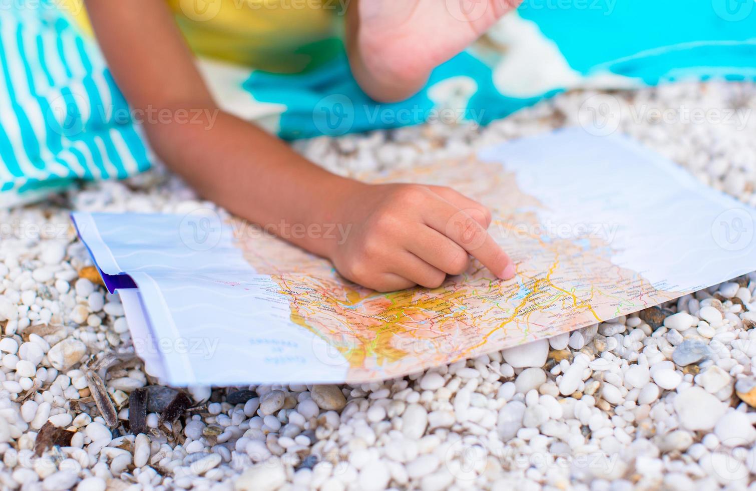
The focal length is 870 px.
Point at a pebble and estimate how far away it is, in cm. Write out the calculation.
Position in the image: (698, 409)
Opposite edges: (673, 401), (722, 416)
Size in the image = √((722 - 673)² + (416 - 401)²) = 51 px
Real size ≈ 3.4 cm
Depth = focal length × real size / size in the image = 870 × 3.4 / 51 = 58.0 cm
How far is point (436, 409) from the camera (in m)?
0.591
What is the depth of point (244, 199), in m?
0.775
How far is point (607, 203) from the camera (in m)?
0.759
